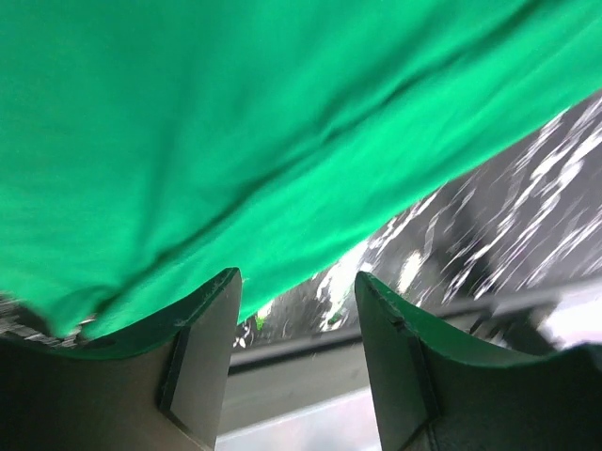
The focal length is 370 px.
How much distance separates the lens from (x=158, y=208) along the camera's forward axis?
0.181 m

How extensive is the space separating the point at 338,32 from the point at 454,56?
7.1 cm

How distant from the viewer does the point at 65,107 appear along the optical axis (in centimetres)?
13.6

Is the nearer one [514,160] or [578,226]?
[514,160]

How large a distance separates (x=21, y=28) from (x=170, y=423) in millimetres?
129

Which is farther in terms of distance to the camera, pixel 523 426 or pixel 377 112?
pixel 377 112

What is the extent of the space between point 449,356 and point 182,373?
2.19 inches

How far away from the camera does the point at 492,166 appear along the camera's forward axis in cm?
27.5

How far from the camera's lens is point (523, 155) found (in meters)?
0.282

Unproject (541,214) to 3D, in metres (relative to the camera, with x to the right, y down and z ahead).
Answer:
(0.239, -0.014, 0.364)

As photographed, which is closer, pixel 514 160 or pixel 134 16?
pixel 134 16

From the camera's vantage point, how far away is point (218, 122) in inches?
6.45

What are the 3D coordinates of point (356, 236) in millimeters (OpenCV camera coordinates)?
(37, 5, 249)

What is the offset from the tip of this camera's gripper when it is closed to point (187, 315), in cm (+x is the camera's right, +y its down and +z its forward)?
(-2.7, 0.3, -5.6)

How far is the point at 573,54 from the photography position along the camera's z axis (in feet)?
0.715

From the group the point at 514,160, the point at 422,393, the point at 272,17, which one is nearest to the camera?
the point at 422,393

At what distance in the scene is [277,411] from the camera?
16.17 inches

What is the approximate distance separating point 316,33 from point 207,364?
13.3 cm

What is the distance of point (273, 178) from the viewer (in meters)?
0.196

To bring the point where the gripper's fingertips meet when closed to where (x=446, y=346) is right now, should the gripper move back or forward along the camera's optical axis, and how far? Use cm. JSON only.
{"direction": "back", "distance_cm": 7.6}

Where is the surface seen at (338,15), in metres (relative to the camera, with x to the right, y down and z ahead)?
(0.015, -0.089, 0.151)

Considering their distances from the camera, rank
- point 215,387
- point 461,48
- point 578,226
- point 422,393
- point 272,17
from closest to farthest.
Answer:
1. point 422,393
2. point 215,387
3. point 272,17
4. point 461,48
5. point 578,226

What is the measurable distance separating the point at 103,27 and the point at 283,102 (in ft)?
0.245

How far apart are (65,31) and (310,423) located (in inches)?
19.40

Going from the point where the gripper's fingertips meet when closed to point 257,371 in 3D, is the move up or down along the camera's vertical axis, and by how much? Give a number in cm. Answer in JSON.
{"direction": "down", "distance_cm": 11.1}

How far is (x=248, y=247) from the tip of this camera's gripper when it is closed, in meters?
0.080

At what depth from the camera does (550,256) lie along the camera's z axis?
17.81 inches
